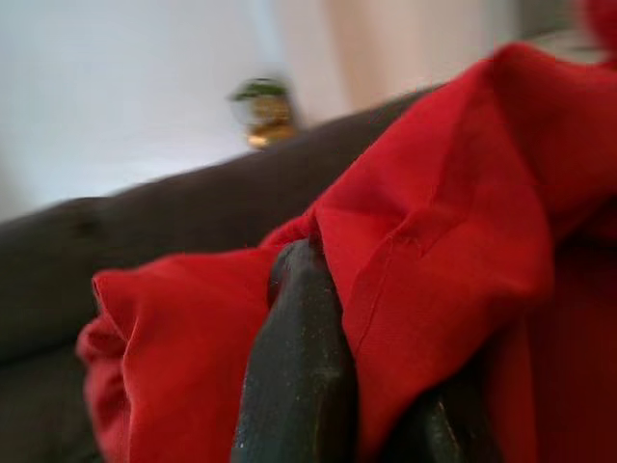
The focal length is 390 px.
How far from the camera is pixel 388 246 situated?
0.061 m

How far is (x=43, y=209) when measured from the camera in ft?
2.547

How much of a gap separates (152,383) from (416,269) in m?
0.062

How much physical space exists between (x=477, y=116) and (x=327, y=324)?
0.045 m

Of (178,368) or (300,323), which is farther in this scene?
(178,368)

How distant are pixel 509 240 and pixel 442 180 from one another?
14 millimetres

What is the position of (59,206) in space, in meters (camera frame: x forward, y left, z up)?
(0.766, 0.493, 0.046)

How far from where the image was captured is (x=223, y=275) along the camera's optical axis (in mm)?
107

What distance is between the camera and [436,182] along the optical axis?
6.7 cm

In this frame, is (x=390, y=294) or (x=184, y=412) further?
(x=184, y=412)

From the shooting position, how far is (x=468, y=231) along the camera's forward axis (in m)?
0.061

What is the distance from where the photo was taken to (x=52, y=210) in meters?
0.760

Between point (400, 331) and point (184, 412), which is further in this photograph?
point (184, 412)

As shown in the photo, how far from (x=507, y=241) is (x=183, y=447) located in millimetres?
68

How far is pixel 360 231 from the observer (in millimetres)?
75

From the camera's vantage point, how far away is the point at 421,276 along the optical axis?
57 millimetres

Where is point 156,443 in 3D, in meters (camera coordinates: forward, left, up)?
(0.075, 0.030, -0.041)

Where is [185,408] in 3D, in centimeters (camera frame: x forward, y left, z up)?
(7.8, 2.5, -3.6)

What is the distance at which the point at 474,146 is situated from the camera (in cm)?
6.7

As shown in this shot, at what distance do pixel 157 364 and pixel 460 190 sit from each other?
7.1 centimetres
